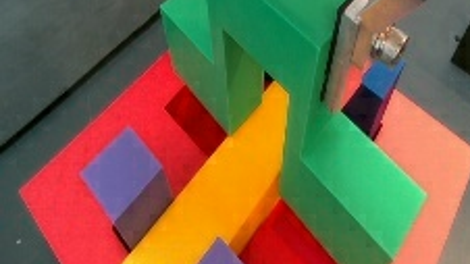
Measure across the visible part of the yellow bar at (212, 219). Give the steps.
Real size ≈ 4.3 cm
Opposite edges: (180, 197), (245, 241)
Size in the image = √((245 - 180)² + (241 - 197)²) = 78 px
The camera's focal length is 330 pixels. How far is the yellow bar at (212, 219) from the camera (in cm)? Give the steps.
Depth = focal length × real size / size in the image = 330 × 4.3 / 78 = 18.2 cm
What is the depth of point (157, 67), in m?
0.267
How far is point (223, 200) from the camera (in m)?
0.186
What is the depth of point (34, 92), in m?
0.301
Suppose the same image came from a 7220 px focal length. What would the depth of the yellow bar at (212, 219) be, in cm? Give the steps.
Depth = focal length × real size / size in the image = 7220 × 4.3 / 78 = 398.0 cm
